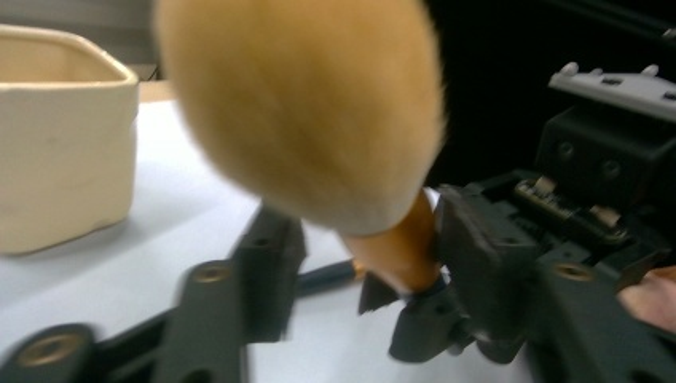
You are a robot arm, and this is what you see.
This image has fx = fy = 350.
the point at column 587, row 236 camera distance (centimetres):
14.4
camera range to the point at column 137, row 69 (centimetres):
156.0
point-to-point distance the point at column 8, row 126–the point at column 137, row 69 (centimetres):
167.6
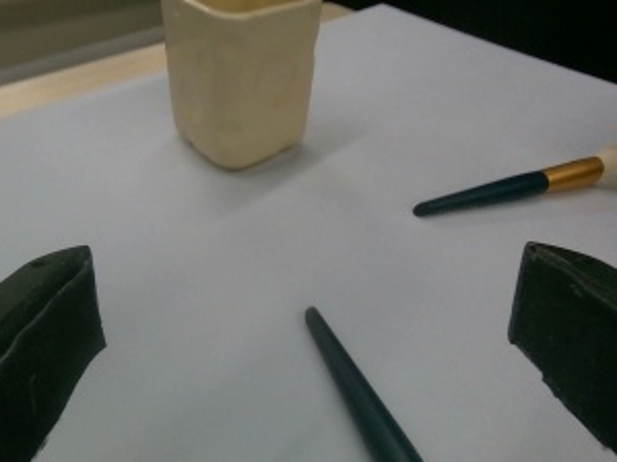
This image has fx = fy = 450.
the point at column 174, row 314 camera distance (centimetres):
22.5
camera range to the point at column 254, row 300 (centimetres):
23.9
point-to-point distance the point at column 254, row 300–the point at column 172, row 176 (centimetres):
12.0
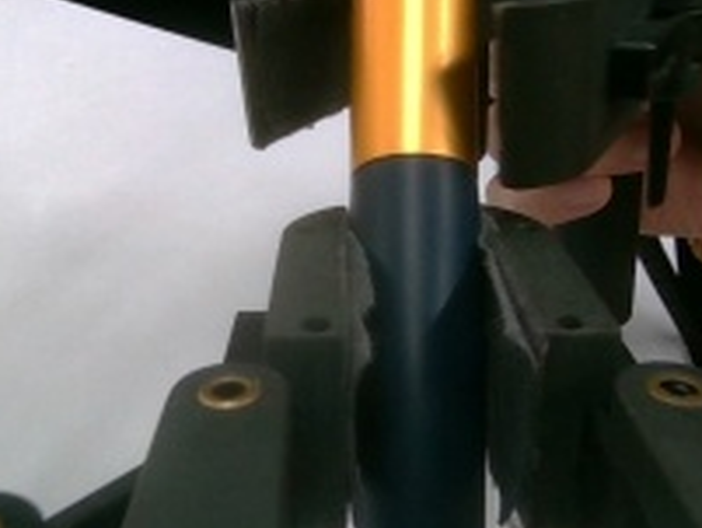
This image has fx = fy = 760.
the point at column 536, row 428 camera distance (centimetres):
7.1
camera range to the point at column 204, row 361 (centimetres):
26.7
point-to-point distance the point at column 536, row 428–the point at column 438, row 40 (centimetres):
4.6
